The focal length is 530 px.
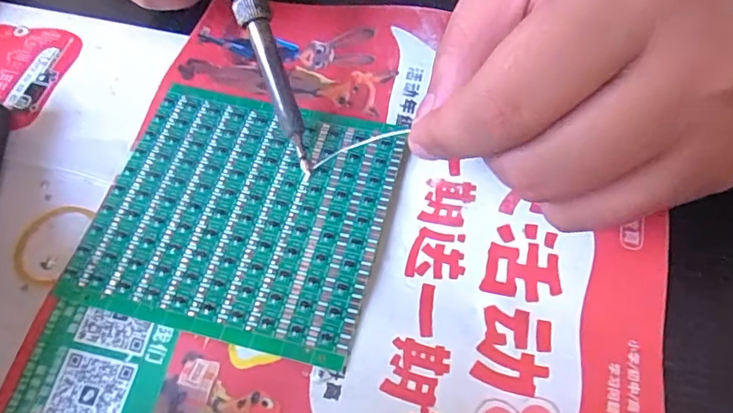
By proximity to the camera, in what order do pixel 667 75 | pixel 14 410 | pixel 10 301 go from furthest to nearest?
pixel 10 301, pixel 14 410, pixel 667 75

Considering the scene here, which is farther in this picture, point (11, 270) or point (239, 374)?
point (11, 270)

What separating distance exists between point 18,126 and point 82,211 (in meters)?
0.056

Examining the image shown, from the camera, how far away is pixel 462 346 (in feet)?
0.545

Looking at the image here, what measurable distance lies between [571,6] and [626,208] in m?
0.056

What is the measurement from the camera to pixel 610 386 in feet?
0.533

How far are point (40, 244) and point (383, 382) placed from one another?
0.446 feet

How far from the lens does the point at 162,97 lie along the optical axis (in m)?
0.217

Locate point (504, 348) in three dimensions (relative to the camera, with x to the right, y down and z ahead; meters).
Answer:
(0.043, 0.045, 0.167)

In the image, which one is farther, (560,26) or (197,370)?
(197,370)

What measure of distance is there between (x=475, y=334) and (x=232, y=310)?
79 millimetres

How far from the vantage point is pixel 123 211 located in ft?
0.628

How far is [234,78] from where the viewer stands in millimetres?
224

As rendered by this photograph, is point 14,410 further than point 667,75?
Yes

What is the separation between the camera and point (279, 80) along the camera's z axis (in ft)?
0.632

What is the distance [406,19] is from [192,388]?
0.169 meters

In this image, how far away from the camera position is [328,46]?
23.2 centimetres

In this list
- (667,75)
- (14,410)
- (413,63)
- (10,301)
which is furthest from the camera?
(413,63)

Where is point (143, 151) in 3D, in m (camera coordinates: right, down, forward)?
(-0.085, -0.021, 0.203)

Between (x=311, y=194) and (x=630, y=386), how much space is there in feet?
0.396

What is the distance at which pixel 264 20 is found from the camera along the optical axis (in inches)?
7.51

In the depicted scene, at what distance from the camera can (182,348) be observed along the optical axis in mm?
169

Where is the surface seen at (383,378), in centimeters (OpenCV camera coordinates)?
(0.5, 5.2, 16.0)
